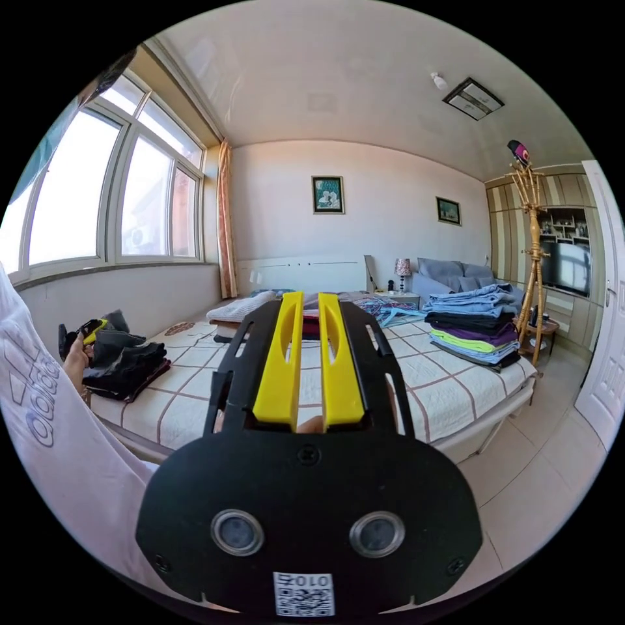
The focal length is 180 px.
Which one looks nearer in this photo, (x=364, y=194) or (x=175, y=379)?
(x=175, y=379)

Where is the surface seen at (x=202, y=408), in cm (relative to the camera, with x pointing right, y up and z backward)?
(-31.0, -25.3, -42.7)

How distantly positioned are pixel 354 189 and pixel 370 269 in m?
1.18

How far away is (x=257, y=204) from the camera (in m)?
2.16

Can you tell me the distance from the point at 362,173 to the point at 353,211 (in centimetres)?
63.6

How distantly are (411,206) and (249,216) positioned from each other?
238.0cm

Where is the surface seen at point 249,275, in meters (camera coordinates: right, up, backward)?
(-0.867, 0.586, -2.397)

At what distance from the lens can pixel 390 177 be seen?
209.7 centimetres

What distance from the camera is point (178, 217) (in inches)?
62.97

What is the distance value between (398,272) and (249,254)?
2074 millimetres

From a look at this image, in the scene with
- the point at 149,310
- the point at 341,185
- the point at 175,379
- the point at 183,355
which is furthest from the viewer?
the point at 341,185

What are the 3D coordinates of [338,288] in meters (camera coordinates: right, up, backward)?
(0.341, 0.398, -2.427)

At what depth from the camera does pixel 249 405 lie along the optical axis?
6.1 centimetres

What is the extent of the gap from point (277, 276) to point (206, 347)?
173.6 centimetres

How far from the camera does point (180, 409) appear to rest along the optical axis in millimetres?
411

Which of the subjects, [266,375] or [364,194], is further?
[364,194]

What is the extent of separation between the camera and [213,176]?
180.6cm

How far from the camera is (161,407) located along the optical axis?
403 millimetres

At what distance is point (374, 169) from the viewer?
6.776 feet

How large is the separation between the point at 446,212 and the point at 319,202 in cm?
211.2

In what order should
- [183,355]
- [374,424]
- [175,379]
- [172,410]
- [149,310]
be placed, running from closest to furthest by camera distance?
[374,424], [172,410], [175,379], [183,355], [149,310]

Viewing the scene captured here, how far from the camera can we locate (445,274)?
218.4 centimetres
